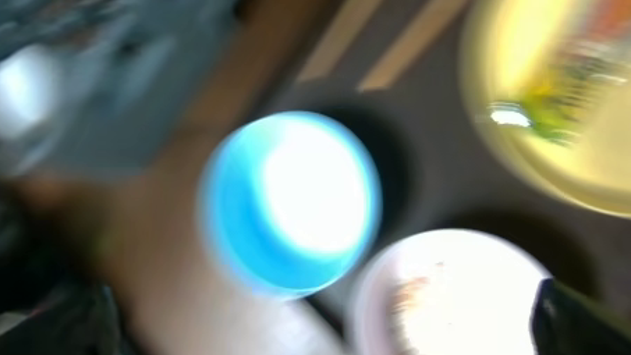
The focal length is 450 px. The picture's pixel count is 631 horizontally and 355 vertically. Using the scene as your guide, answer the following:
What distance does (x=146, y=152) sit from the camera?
0.389 meters

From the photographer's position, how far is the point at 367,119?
1.081ft

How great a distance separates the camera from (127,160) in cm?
37.8

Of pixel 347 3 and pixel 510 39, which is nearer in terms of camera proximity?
pixel 510 39

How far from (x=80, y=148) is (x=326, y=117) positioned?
7.26 inches

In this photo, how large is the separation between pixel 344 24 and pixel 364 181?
0.413 feet

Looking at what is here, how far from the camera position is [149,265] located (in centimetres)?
40.1

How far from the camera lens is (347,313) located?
13.16 inches

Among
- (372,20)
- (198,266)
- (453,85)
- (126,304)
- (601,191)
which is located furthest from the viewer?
(126,304)

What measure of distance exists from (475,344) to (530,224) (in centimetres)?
8.4

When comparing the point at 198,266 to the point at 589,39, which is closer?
the point at 589,39

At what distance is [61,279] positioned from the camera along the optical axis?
41.6cm

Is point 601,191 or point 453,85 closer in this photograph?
point 601,191

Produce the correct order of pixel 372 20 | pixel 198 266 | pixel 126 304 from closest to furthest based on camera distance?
1. pixel 372 20
2. pixel 198 266
3. pixel 126 304

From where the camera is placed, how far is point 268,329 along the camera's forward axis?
358 millimetres

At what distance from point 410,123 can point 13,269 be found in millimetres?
379

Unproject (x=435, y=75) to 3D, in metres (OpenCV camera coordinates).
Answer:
(0.083, -0.071, 0.312)

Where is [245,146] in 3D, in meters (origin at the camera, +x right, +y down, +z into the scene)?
(-0.050, -0.022, 0.326)

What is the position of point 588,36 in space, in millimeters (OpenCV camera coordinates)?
(171, -88, 276)

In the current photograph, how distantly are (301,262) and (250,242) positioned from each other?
4.2cm

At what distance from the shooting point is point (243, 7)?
1.207 feet

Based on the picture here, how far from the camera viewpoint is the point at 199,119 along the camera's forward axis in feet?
1.260

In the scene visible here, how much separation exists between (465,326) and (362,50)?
0.203 meters
